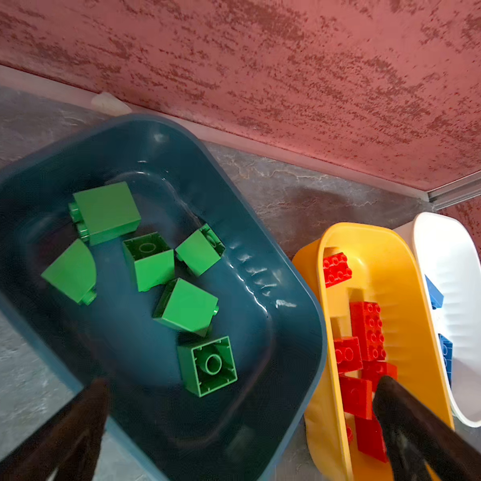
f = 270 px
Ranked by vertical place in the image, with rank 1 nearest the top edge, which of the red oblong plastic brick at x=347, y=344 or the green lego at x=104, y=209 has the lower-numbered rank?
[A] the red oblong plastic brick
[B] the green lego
B
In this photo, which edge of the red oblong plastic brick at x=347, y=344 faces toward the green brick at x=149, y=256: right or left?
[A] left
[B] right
A
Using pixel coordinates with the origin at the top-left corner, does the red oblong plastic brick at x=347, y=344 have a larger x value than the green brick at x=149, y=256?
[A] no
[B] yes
B
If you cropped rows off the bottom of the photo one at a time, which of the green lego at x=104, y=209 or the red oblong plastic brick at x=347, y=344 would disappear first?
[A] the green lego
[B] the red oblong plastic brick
B
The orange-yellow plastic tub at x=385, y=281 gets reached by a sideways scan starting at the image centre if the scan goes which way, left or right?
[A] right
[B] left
A
